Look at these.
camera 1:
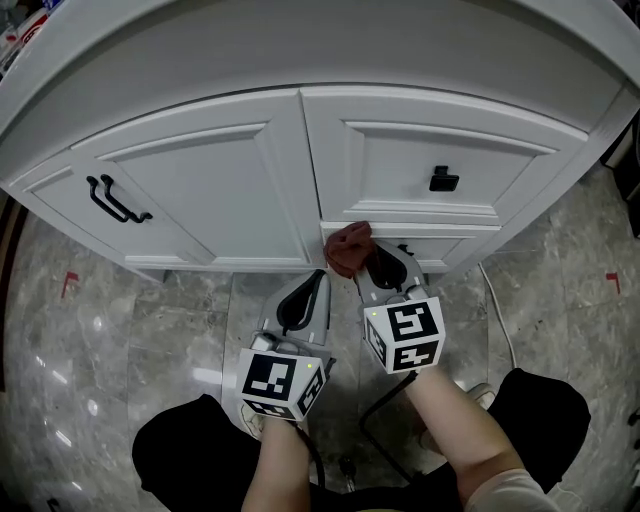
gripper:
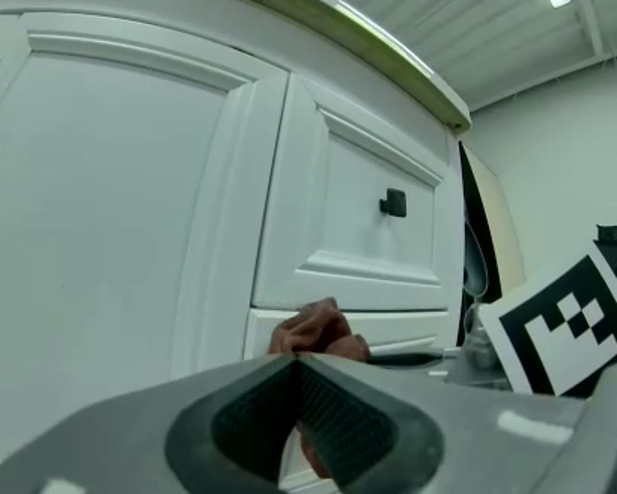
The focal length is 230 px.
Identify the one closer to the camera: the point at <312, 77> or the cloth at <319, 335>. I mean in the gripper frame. The cloth at <319, 335>.
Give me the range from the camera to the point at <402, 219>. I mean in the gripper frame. 269 millimetres.
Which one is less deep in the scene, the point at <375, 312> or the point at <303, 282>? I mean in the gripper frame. The point at <303, 282>.
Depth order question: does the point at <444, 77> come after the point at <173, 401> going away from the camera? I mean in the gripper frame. Yes.
